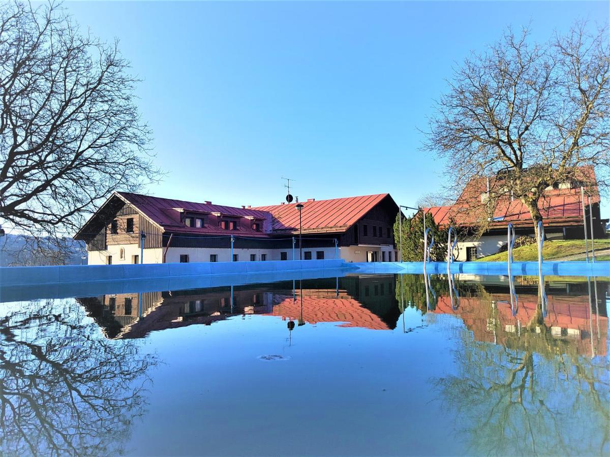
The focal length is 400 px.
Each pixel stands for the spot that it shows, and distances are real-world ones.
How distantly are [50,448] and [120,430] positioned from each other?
375 millimetres

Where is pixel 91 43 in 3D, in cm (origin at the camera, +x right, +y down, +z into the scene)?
(-810, -702, 1501)

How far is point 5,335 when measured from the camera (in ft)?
18.0

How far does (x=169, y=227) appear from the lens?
107 feet

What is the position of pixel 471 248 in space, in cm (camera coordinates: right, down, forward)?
(1490, 175, 3547)

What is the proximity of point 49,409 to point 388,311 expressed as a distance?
18.9 feet

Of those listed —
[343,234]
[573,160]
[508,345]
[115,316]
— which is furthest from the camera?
[343,234]

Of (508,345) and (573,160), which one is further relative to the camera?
(573,160)

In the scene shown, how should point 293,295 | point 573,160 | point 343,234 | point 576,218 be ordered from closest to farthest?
1. point 293,295
2. point 573,160
3. point 576,218
4. point 343,234

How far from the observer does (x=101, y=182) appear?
1478cm

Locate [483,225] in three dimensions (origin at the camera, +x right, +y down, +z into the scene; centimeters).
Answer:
(1072, -20, 2378)

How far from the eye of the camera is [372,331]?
18.2ft

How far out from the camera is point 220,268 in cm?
2022

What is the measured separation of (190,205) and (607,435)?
3811 cm

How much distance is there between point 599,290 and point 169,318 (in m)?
10.4

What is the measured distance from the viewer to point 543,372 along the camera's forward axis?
335 cm

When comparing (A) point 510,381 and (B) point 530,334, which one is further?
(B) point 530,334

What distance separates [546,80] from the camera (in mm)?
21688

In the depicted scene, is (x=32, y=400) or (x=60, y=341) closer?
(x=32, y=400)

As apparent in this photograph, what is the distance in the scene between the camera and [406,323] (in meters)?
6.17

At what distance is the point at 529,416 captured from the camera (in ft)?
8.23

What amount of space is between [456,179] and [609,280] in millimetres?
10781

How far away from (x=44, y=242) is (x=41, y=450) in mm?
14348
